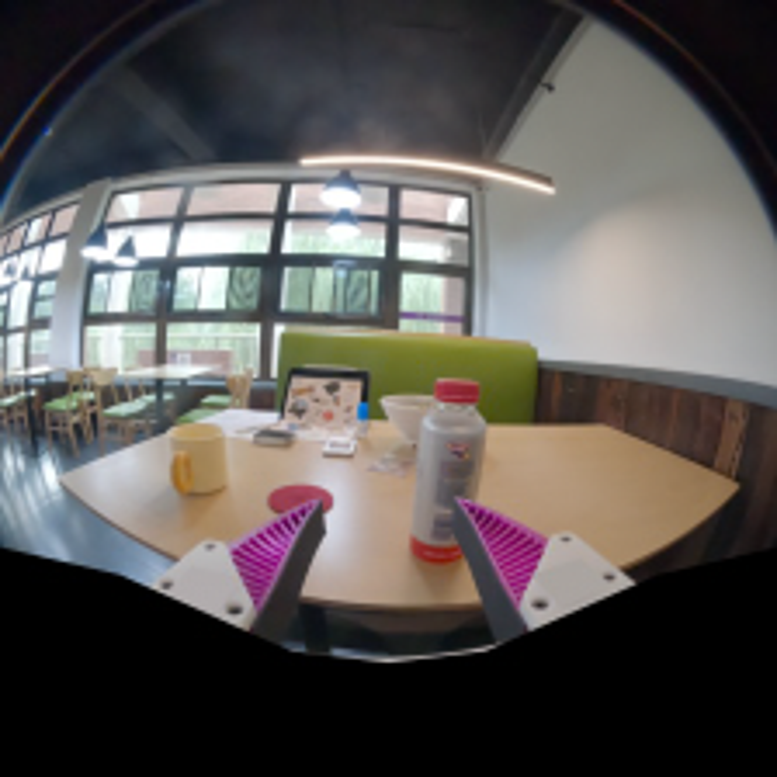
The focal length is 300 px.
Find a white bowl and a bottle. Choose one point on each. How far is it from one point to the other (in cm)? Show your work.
White bowl: at (407, 411), depth: about 59.6 cm
Bottle: at (452, 442), depth: about 24.1 cm
Gap in the image plane: about 1.7 cm
Depth gap = 59.6 - 24.1 = 35.5 cm
Distance = sqrt(gap in the image plane^2 + depth gap^2) = sqrt(1.7^2 + 35.5^2) = 35.5 cm
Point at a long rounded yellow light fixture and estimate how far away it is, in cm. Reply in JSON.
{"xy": [504, 175], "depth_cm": 101.1}
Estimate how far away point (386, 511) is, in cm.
36.1
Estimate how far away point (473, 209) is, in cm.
284.1
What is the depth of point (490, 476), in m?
0.49
